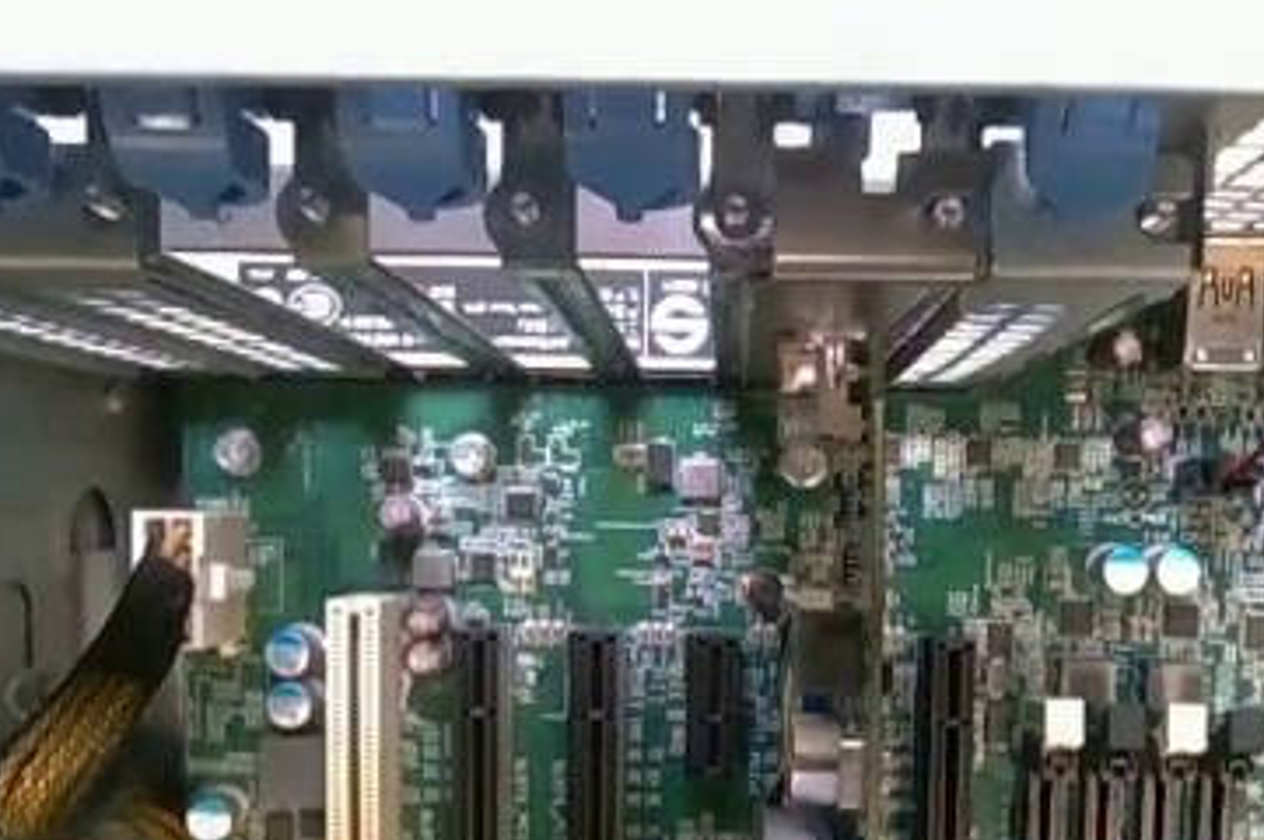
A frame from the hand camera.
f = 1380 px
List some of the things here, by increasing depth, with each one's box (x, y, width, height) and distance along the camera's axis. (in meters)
- blue plastic clip: [1022, 98, 140, 122]; 0.120 m
- blue plastic clip: [98, 88, 172, 129]; 0.121 m
- blue plastic clip: [564, 88, 136, 132]; 0.121 m
- blue plastic clip: [336, 84, 151, 136]; 0.121 m
- blue silver capacitor: [263, 623, 59, 59]; 0.239 m
- black RAM slot: [683, 630, 63, 147]; 0.240 m
- blue silver capacitor: [263, 682, 59, 53]; 0.240 m

